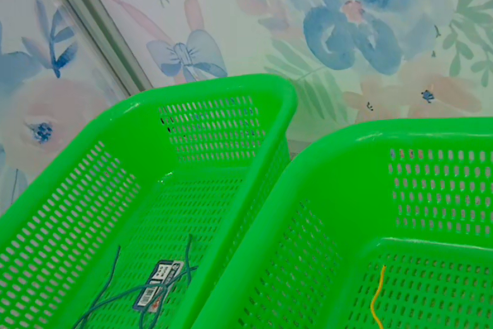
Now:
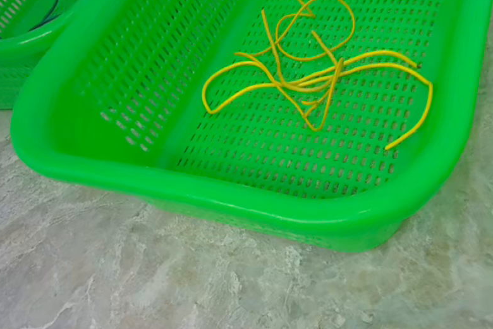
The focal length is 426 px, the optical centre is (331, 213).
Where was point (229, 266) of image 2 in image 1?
out of view
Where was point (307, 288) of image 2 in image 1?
out of view
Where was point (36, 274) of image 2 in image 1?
out of view
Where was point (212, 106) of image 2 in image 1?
out of view
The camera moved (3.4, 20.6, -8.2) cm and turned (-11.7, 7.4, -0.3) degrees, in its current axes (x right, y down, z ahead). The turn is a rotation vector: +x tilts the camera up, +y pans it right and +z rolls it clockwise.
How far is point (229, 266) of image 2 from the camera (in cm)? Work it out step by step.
Same point in image 1: out of view, so can't triangulate
Depth ≈ 29.0 cm
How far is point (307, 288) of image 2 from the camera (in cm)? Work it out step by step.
Same point in image 1: out of view, so can't triangulate
Depth ≈ 27.2 cm
